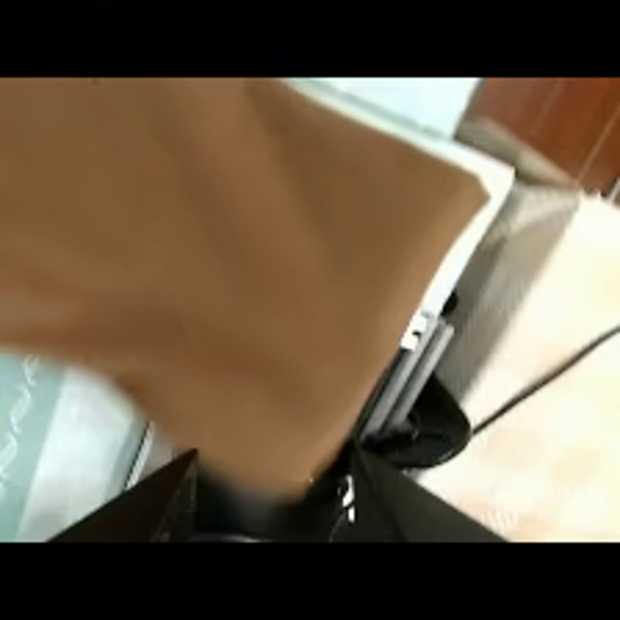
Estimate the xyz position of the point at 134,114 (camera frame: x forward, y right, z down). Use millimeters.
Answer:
(322, -68, -116)

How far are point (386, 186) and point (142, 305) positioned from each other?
5.81 inches

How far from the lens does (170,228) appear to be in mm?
342

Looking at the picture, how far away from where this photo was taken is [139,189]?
13.18 inches

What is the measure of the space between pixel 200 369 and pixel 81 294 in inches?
3.06

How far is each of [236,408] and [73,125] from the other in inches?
6.89

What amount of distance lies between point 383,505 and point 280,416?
0.22 meters

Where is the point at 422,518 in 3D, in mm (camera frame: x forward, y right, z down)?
(142, 34, 39)

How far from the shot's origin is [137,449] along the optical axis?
436 millimetres

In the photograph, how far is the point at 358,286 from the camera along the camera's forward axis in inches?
13.95

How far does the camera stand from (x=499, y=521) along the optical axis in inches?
21.87

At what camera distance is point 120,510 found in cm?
14.5

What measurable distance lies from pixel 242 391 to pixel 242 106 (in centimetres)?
15.6

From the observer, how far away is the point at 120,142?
327 mm

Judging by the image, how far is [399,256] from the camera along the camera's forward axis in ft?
1.14

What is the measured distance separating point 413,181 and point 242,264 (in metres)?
0.10

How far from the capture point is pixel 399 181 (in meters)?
0.34

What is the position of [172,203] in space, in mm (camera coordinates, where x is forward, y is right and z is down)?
(339, -51, -75)
